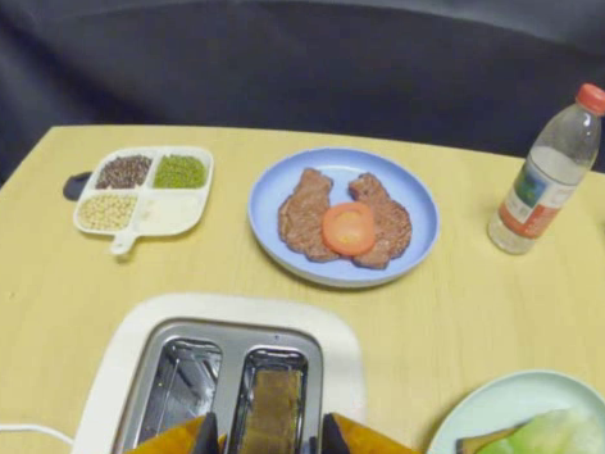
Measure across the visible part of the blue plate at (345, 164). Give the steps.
Actual span: about 20.8 cm
Edge pixels: (250, 218), (437, 218)
Span in the image = 437 - 250 = 187 px
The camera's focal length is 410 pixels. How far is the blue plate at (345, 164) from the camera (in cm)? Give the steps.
Distance from the camera = focal length * actual span / span in the image = 410 * 20.8 / 187 = 45.6 cm
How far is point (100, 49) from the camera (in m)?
0.553
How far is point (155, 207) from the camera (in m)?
0.444
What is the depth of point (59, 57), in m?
0.554
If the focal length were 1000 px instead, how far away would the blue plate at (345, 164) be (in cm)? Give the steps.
Distance from the camera = focal length * actual span / span in the image = 1000 * 20.8 / 187 = 111.2 cm
